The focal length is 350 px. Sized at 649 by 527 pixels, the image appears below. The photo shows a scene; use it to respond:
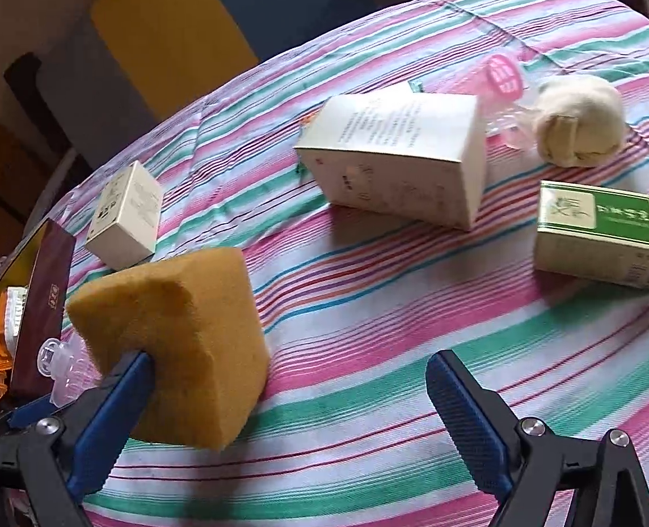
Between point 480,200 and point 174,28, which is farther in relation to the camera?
point 174,28

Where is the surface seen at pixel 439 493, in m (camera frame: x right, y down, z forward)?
(0.048, 0.091, 0.111)

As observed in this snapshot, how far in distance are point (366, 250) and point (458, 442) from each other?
0.400 ft

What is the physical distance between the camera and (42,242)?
32.8cm

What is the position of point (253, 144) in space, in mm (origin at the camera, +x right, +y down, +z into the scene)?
(-65, -112, 312)

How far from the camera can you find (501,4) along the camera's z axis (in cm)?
27.9

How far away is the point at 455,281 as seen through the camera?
160 mm

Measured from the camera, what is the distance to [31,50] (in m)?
0.779

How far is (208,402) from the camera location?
0.114 metres

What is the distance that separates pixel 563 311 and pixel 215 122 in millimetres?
396

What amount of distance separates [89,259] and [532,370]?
435 mm

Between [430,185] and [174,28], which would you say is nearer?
[430,185]

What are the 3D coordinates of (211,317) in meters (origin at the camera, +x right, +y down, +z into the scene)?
(-0.040, 0.019, 0.119)

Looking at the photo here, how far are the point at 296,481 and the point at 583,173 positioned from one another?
0.221 meters

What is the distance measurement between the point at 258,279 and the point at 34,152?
1814 millimetres

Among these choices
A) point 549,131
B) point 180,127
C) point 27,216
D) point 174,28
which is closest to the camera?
point 549,131

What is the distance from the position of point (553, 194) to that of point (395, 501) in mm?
145

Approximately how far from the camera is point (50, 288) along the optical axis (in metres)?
0.310

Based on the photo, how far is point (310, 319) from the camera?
0.603 ft

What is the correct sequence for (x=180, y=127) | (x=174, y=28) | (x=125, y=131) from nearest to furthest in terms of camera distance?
(x=180, y=127)
(x=174, y=28)
(x=125, y=131)

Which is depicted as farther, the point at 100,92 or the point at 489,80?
the point at 100,92

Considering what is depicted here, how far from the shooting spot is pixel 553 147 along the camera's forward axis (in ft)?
0.498

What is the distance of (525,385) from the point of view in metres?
0.121
